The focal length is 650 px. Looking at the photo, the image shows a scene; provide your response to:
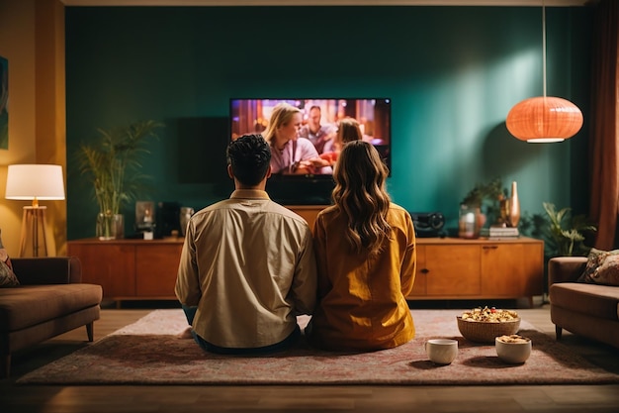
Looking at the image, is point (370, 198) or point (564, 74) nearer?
point (370, 198)

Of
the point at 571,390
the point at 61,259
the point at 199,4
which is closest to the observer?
the point at 571,390

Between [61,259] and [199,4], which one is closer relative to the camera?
[61,259]

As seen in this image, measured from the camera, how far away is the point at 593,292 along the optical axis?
3287 mm

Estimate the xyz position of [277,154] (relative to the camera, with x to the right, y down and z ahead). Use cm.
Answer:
(-26, -43, 525)

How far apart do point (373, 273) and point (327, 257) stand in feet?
0.74

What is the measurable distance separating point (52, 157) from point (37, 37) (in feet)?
3.26

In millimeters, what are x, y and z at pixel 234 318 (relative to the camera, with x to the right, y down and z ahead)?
(-336, 502, 2904)

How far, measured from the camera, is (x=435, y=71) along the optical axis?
5.52 m

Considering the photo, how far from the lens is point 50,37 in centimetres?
528

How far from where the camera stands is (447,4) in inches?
216

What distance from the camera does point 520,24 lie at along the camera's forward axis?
5.52 m

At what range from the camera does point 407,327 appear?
10.3ft

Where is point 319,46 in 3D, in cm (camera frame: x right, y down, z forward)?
(9, -137, 552)

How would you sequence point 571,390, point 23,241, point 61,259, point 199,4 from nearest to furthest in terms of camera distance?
point 571,390
point 61,259
point 23,241
point 199,4

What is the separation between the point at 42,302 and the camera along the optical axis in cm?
313

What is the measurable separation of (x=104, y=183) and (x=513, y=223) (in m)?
3.33

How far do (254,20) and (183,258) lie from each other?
313 cm

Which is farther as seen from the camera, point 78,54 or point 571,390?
point 78,54

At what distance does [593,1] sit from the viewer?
5430mm

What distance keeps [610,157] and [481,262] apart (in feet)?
4.46

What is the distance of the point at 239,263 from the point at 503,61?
3.60 meters

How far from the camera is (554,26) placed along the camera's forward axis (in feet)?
18.1
